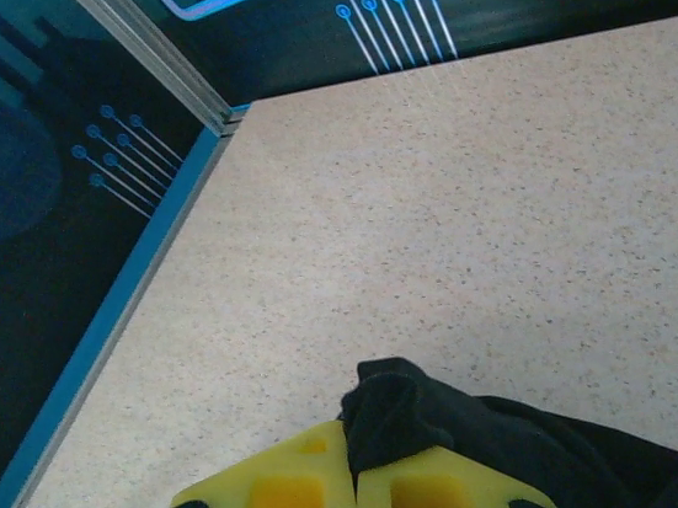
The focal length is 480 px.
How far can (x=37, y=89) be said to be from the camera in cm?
62.3

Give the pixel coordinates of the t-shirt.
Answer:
(447, 418)

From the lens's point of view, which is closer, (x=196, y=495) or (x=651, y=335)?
(x=196, y=495)

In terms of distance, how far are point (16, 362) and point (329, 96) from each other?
0.530 meters

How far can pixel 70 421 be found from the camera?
23.18 inches

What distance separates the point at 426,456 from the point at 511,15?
532mm

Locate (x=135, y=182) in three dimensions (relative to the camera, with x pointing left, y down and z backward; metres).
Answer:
(0.303, -0.106, -0.729)

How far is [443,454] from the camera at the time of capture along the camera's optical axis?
0.074 meters

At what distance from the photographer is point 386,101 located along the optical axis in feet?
1.890

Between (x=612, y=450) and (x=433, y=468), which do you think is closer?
(x=433, y=468)

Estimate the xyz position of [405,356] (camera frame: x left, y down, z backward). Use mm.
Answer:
(-53, 82, -383)

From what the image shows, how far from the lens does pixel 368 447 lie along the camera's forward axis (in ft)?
0.247

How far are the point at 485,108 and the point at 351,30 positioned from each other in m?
0.210

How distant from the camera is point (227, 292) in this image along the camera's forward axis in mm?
545

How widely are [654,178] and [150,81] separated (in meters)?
0.679

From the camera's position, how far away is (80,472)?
0.512 m

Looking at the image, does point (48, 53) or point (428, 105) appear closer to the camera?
point (428, 105)

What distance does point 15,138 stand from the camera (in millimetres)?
606
